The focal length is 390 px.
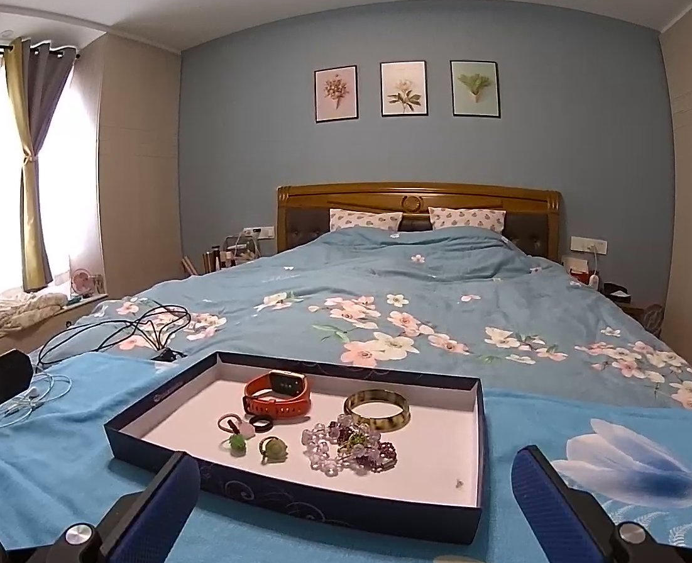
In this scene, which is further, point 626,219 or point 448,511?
point 626,219

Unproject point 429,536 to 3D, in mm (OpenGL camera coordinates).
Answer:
(50, -150, -190)

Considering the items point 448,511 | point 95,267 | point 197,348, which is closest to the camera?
point 448,511

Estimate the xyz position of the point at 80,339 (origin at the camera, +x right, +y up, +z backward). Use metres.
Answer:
(-0.711, -0.123, -0.850)

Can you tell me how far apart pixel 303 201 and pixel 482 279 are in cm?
137.7

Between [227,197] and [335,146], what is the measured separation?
91.9cm

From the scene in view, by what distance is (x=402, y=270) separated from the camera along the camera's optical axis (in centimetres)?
147.3

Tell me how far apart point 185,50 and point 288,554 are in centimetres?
356.4

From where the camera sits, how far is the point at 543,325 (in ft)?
3.029

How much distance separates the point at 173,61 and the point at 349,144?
68.75 inches

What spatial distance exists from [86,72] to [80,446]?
2.948 meters

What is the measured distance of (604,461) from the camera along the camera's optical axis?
0.243 m

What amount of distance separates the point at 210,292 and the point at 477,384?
109.9 centimetres

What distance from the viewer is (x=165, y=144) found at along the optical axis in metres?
2.714

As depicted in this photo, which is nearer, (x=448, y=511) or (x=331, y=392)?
(x=448, y=511)

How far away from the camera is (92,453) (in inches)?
10.52

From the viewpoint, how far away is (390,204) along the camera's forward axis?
2.347 meters

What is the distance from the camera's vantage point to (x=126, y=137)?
2314 millimetres

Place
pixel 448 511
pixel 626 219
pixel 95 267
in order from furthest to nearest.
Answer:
1. pixel 95 267
2. pixel 626 219
3. pixel 448 511

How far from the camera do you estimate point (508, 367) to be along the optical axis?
618 millimetres

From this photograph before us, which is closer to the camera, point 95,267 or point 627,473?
point 627,473

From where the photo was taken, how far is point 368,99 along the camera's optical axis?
7.735ft

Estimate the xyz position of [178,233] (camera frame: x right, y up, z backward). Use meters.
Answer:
(-1.357, 0.434, -2.948)
